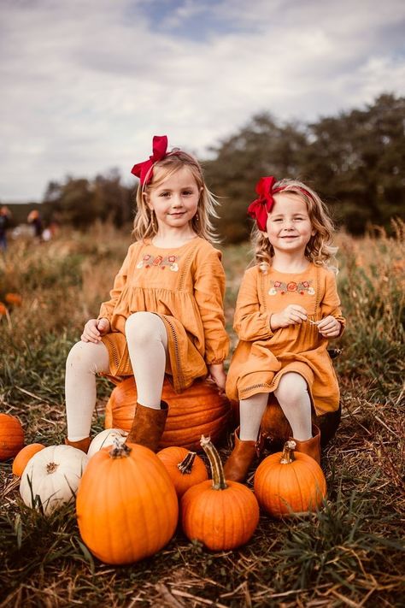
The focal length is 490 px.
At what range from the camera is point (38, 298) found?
539cm

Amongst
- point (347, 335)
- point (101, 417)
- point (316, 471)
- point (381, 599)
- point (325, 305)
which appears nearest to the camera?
point (381, 599)

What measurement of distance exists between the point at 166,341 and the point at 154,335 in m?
0.13

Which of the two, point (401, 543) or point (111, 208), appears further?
point (111, 208)

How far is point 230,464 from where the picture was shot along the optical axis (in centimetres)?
244

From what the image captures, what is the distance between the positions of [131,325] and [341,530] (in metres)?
1.24

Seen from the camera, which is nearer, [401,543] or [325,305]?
[401,543]

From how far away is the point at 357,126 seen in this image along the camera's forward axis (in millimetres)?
20953

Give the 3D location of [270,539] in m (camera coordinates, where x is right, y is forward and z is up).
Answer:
(0.27, 1.99, -0.95)

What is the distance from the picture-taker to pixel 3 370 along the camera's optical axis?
379 cm

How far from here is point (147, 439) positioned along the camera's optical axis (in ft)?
7.55

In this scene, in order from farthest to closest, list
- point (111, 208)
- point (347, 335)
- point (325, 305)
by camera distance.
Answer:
point (111, 208), point (347, 335), point (325, 305)

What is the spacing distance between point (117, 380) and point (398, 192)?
1816 centimetres

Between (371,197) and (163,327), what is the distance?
62.2ft

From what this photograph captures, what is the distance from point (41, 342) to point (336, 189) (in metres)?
17.7

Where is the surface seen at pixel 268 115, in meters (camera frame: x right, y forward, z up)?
(4.59, 34.19, 13.03)

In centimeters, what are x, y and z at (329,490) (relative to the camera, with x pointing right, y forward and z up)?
(59, 228, -86)

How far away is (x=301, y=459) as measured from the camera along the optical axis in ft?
7.16

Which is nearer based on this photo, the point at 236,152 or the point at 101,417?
the point at 101,417

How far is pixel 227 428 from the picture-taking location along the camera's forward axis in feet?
9.61

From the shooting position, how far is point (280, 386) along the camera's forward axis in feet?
7.79

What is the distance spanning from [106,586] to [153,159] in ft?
6.97

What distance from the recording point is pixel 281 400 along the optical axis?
7.82 feet
